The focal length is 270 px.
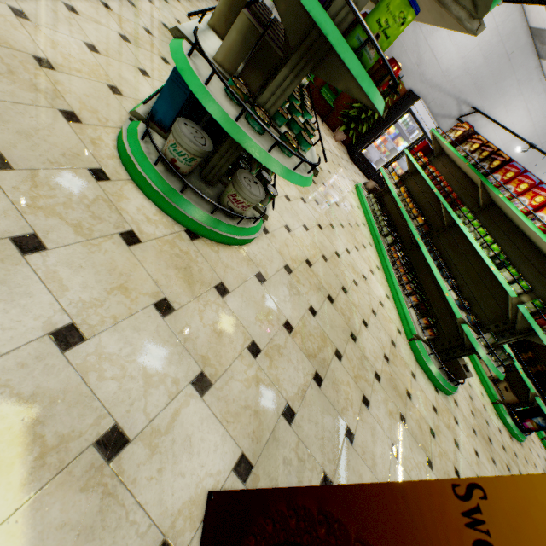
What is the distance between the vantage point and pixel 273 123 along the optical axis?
1936 millimetres

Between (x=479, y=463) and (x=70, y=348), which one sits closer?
(x=70, y=348)

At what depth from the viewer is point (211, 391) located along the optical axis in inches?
55.1

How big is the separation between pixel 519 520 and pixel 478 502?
3.0 inches

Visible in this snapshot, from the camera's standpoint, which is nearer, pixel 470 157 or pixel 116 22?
pixel 116 22

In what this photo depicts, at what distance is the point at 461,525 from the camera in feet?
2.23

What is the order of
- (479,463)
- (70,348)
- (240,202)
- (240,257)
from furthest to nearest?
(479,463) > (240,257) > (240,202) > (70,348)

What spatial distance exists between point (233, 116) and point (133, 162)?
2.33 ft

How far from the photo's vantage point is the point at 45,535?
0.81 metres

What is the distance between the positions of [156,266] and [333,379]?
157 cm

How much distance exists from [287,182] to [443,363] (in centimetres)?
335

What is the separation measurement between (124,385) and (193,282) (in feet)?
2.25

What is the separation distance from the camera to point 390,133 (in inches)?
322

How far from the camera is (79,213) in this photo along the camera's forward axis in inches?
54.7

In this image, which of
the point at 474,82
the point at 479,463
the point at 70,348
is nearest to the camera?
the point at 70,348

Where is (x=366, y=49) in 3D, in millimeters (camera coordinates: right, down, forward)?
(465, -1112, 1360)

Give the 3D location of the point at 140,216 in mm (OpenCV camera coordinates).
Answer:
(-802, -343, 1651)

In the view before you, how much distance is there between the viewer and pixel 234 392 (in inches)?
58.6

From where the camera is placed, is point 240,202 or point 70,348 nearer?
point 70,348

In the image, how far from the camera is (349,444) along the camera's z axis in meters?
1.93

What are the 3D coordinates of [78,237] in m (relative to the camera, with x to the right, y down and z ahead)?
(-0.94, -0.17, 1.32)

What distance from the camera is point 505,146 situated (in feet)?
29.8

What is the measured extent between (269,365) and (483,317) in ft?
11.8
